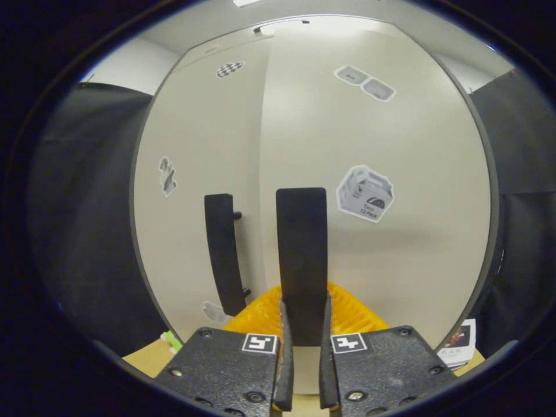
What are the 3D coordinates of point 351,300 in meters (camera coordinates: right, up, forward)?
(0.044, -0.065, 0.095)

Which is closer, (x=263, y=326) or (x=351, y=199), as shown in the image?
(x=263, y=326)

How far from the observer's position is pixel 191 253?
196mm

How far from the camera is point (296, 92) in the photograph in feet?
0.46

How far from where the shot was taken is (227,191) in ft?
0.56

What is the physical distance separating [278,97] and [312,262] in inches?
6.26

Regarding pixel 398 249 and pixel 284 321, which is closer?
pixel 284 321

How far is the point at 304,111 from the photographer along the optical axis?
5.45 inches

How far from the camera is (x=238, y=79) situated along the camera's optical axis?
0.17 m

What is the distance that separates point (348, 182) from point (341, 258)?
68 mm

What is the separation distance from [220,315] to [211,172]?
7.62 inches

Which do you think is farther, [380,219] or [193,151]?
[193,151]

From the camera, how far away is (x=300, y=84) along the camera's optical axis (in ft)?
0.45

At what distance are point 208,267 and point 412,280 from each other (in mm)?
207

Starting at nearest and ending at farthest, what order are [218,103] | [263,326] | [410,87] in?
1. [263,326]
2. [410,87]
3. [218,103]

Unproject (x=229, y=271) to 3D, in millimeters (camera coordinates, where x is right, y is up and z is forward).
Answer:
(-39, -55, 135)

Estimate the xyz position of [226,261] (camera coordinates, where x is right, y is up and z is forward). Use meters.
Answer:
(-0.040, -0.046, 0.135)

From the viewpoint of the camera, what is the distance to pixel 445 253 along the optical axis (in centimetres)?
11.0

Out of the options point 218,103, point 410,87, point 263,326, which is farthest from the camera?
point 218,103

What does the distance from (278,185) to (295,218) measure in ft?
0.17

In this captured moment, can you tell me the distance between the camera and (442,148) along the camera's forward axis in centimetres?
10.6

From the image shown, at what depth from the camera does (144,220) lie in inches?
8.49

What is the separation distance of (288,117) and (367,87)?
0.08 m
